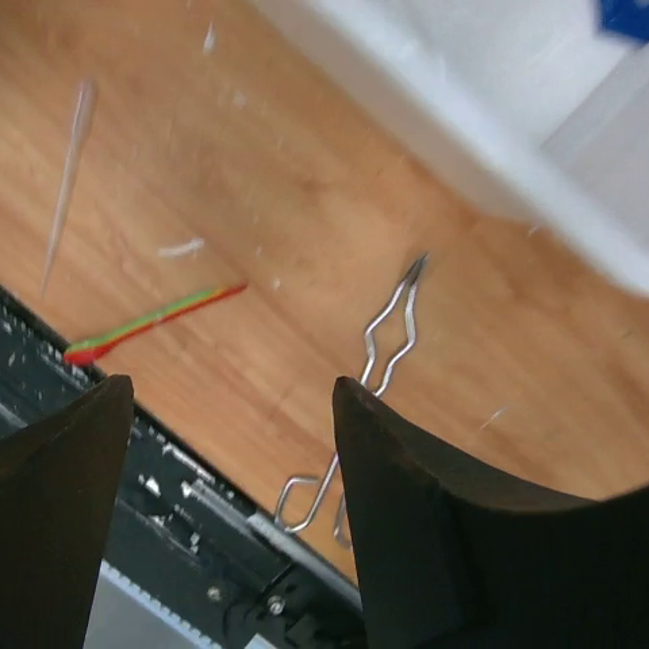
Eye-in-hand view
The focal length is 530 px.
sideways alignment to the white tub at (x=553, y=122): right: 20.4 centimeters
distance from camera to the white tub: 34.3 centimeters
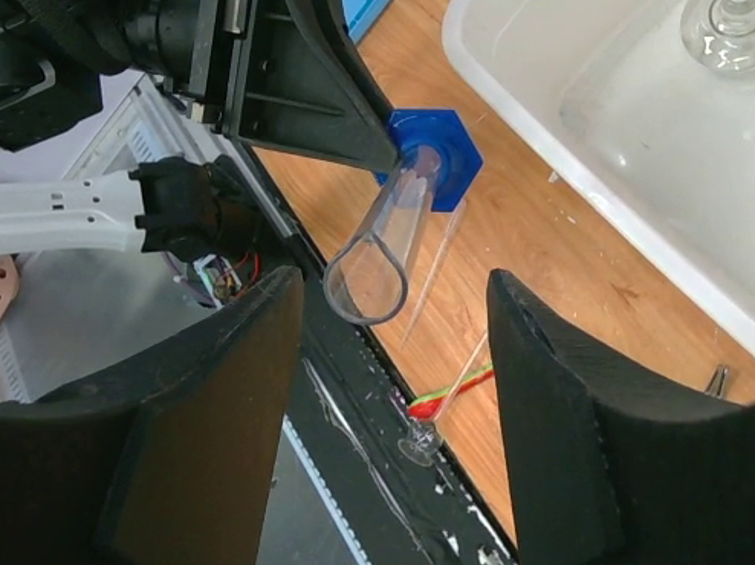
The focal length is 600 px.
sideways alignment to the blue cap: right: 1.6 centimeters
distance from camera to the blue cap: 28.4 centimeters
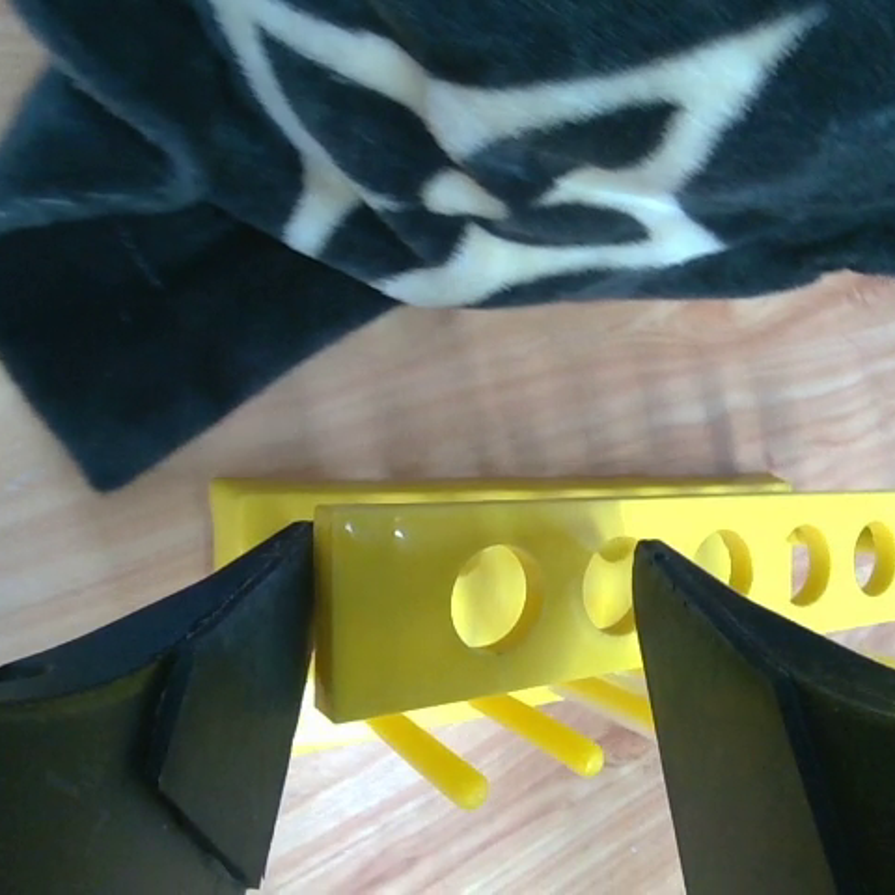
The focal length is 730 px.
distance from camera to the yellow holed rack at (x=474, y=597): 15.1 centimeters
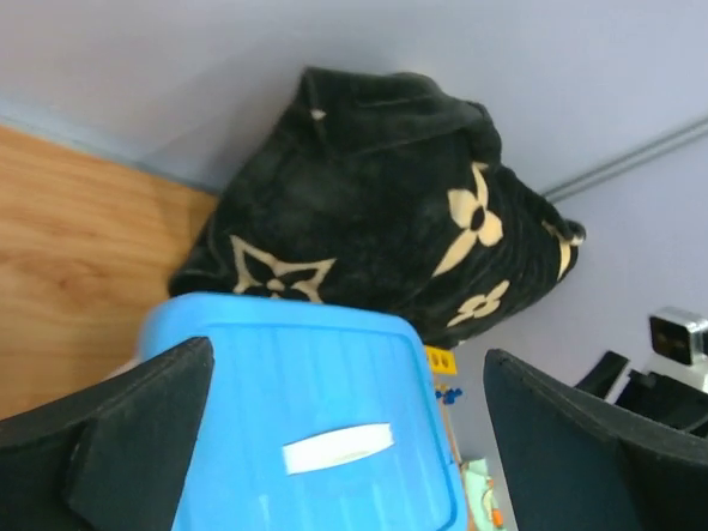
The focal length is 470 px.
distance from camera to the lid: 31.0 centimeters
